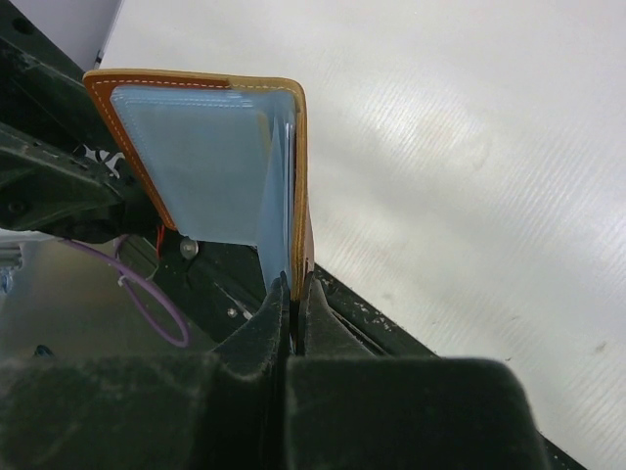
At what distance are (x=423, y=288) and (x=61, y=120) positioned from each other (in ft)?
0.996

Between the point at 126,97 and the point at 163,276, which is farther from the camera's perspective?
the point at 163,276

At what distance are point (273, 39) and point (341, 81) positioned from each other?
0.107 meters

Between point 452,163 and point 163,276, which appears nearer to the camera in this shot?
point 452,163

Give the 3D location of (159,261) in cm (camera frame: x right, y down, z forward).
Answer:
(-21.0, 3.3, 51.7)

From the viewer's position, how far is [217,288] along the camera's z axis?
18.50 inches

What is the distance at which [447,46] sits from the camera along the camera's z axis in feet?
1.148

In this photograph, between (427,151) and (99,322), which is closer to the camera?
(427,151)

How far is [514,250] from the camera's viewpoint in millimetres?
325

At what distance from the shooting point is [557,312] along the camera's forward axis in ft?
1.018

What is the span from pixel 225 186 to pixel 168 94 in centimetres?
4.7

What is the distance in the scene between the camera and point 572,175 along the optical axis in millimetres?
306

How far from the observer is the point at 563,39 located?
30.8 cm

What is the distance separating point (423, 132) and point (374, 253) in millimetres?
124

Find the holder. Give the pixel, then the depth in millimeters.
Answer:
(206, 166), 170 millimeters

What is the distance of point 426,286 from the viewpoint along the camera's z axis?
35.8 cm

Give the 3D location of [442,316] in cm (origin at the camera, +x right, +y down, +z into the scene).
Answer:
(11.6, 7.3, 35.1)

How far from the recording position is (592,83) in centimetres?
30.0
